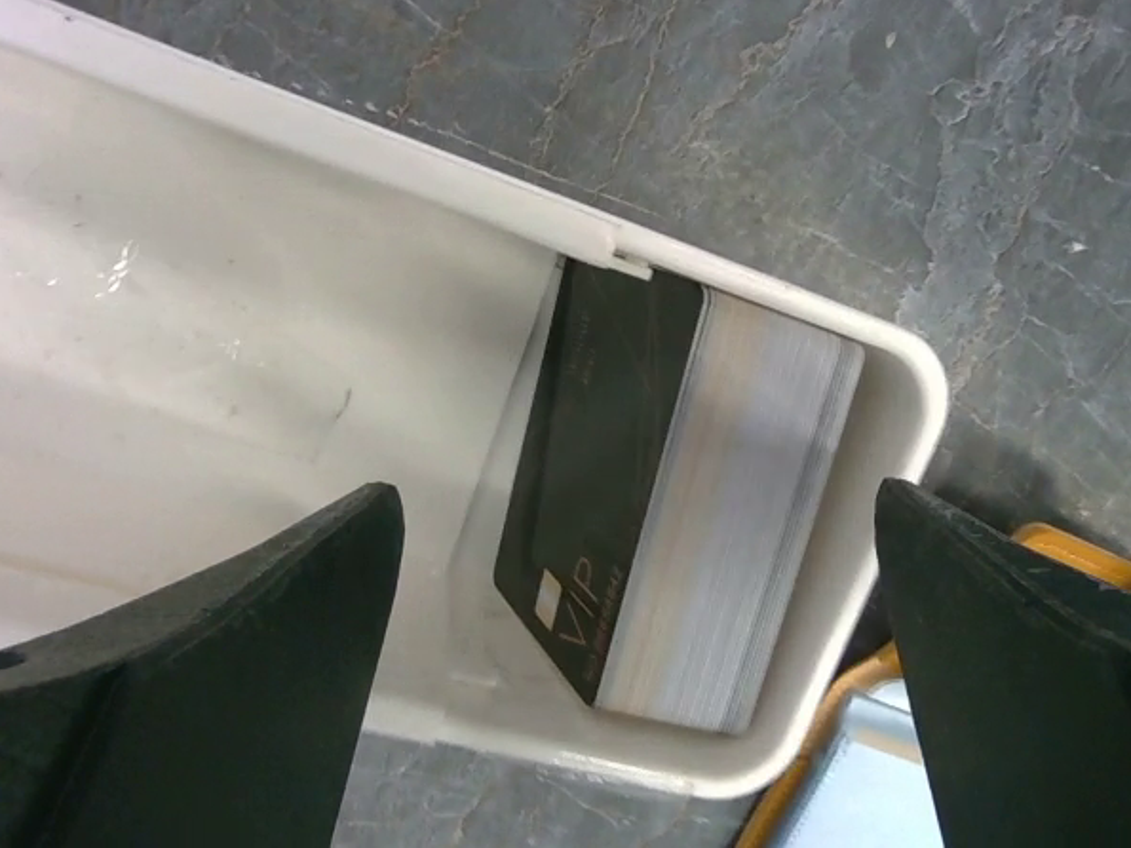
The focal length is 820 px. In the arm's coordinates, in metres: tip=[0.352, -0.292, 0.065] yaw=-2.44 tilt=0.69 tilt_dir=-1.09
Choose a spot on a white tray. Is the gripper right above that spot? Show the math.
White tray: at (187, 291)
Where the gripper would land: (632, 491)
Error right in the image ≈ -0.090 m
Error up in the image ≈ 0.035 m
Image right, in the arm's axes = (cos(yaw), sin(yaw)) = (cos(-2.44), sin(-2.44)) = (-0.764, -0.645)
Image up, in the arm's axes = (-sin(yaw), cos(yaw)) = (0.645, -0.764)
Move = error right × image right + error up × image up = -0.090 × (-0.764, -0.645) + 0.035 × (0.645, -0.764) = (0.091, 0.031) m
New position = tip + move = (0.352, -0.292) + (0.091, 0.031) = (0.443, -0.261) m
Length of the move = √(0.091² + 0.031²) = 0.096 m
Lined up (within 0.02 m)? 0.096 ≥ 0.02, so no
